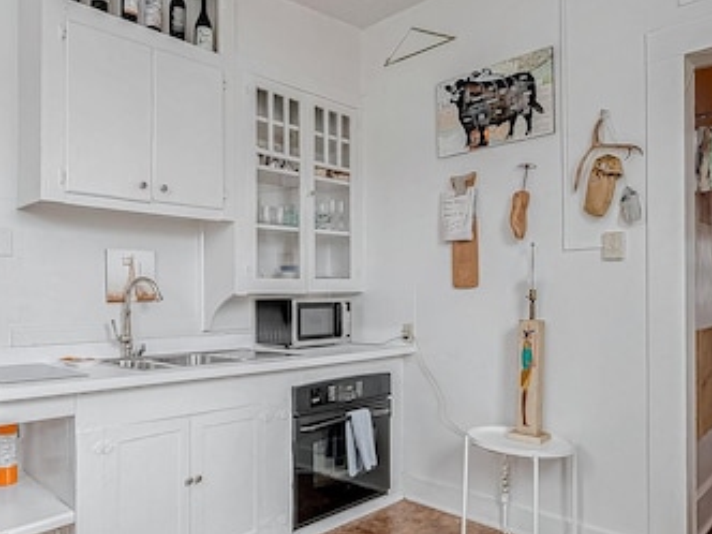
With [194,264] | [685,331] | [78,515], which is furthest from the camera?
[194,264]

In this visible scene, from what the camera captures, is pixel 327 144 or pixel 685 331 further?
pixel 327 144

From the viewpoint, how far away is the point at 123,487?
2041 mm

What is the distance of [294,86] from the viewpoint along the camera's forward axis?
3211 mm

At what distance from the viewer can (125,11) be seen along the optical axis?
8.13ft

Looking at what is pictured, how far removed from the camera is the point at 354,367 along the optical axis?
3.04 m

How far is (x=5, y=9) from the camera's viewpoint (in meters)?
2.36

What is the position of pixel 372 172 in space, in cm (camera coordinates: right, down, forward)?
(7, -57, 358)

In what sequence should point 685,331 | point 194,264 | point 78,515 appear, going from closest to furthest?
point 78,515 < point 685,331 < point 194,264

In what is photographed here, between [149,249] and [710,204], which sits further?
[710,204]

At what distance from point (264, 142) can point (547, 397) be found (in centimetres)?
189

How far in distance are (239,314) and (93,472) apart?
137 centimetres

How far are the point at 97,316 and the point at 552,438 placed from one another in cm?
215

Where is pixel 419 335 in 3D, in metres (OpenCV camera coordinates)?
(0.33, 0.39, 3.33)

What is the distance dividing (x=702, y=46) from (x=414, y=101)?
1.38 meters

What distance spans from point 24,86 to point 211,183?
90 centimetres

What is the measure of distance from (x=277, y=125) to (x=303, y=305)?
3.24ft

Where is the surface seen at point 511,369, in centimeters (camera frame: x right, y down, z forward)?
(74, 51, 299)

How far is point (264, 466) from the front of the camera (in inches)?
101

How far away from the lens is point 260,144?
9.99 ft

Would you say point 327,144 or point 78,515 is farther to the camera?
point 327,144

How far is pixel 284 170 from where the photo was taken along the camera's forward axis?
10.3ft

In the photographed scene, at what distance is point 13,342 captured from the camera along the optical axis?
7.66ft
